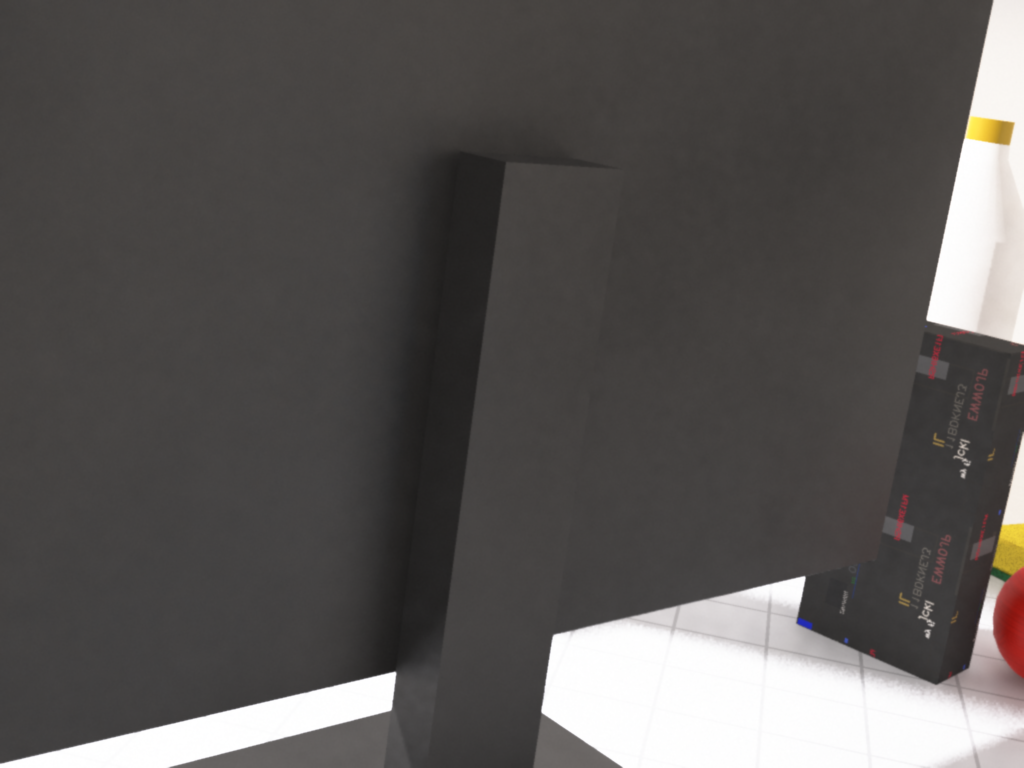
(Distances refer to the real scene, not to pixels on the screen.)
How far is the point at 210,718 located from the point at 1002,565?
1.924 feet

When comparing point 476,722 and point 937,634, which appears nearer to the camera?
point 476,722

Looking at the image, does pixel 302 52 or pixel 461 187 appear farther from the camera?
pixel 461 187

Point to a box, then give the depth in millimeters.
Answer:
(934, 513), 773 millimeters

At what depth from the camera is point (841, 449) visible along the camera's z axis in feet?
2.209

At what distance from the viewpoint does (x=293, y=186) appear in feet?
1.434

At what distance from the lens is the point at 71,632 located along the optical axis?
16.89 inches

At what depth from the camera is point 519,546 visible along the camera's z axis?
508 mm

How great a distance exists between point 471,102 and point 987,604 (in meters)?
0.607

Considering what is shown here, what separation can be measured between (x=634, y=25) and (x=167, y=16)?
18.7 centimetres

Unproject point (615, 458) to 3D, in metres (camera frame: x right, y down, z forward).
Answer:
(0.043, 0.031, 0.569)

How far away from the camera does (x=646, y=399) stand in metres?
0.572

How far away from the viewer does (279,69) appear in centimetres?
42.3

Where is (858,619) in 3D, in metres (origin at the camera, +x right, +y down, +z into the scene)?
(0.203, 0.138, 0.812)

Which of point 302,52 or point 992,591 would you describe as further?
point 992,591

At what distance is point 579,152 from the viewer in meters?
0.511

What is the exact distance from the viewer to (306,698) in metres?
0.668

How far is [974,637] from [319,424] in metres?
0.491
